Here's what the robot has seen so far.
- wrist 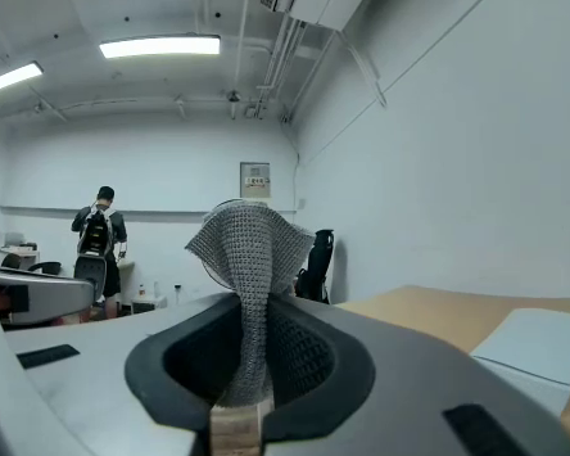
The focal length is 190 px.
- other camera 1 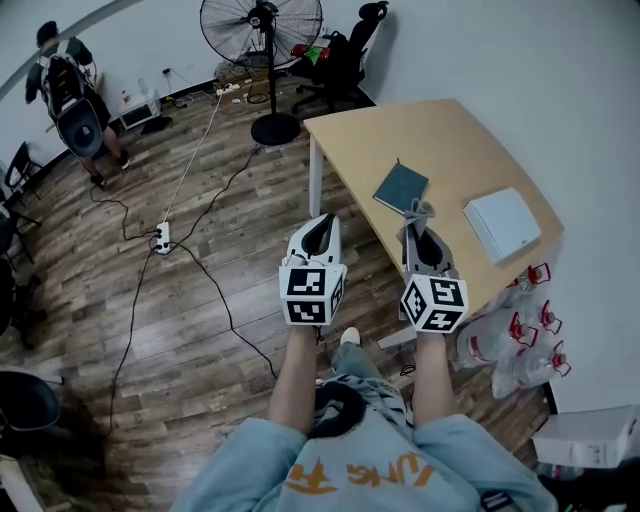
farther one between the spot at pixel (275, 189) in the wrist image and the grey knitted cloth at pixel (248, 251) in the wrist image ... the spot at pixel (275, 189) in the wrist image
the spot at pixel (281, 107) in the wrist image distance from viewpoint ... 2.62 m
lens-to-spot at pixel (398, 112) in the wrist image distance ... 1.15 m
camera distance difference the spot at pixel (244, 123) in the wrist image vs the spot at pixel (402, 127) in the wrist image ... 1.54 m
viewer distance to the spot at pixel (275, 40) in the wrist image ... 1.53 m
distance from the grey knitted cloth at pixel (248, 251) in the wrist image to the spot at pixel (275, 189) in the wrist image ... 2.75 m
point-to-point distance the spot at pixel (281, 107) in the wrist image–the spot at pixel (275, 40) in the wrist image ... 1.10 m
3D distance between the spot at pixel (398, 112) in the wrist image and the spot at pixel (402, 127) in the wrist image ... 0.12 m
